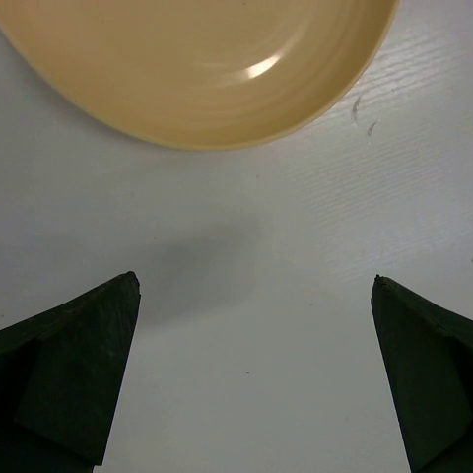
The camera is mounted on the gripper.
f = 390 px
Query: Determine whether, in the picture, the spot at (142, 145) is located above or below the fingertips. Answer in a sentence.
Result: In the picture, the spot at (142, 145) is above the fingertips.
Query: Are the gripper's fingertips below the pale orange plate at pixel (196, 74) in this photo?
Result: Yes.
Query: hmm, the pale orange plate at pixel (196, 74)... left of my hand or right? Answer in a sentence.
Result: Aligning the TCP with the pale orange plate at pixel (196, 74) requires a shift to the left.
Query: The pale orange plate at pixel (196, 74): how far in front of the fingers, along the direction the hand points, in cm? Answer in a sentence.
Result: Counting only the direction the gripper points, the pale orange plate at pixel (196, 74) is ahead of the jaw tips by 11.4 centimetres.
